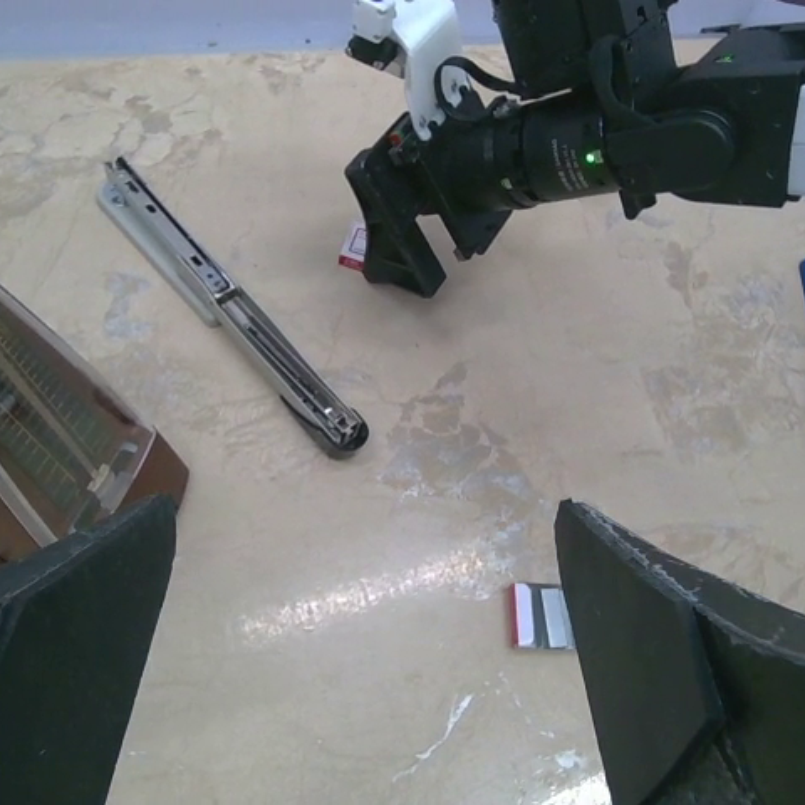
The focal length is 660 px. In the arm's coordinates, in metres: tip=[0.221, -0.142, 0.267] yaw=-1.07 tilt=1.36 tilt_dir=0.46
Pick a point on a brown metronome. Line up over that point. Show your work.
Brown metronome: pixel (9, 436)
Where the gripper would land: (302, 673)
Gap right in the picture ≈ -0.123 m
Gap up in the picture ≈ 0.061 m
Picture right, in the arm's axes = (cos(yaw), sin(yaw)) = (cos(-1.07), sin(-1.07)) = (0.480, -0.877)
Picture up, in the arm's axes = (-sin(yaw), cos(yaw)) = (0.877, 0.480)
Move = gap right × picture right + gap up × picture up = -0.123 × (0.480, -0.877) + 0.061 × (0.877, 0.480) = (-0.006, 0.137) m
New position = tip + move = (0.221, -0.142) + (-0.006, 0.137) = (0.215, -0.005) m
Length of the move = √((-0.006)² + 0.137²) = 0.137 m
Lined up to begin with (within 0.02 m)? 0.137 ≥ 0.02, so no
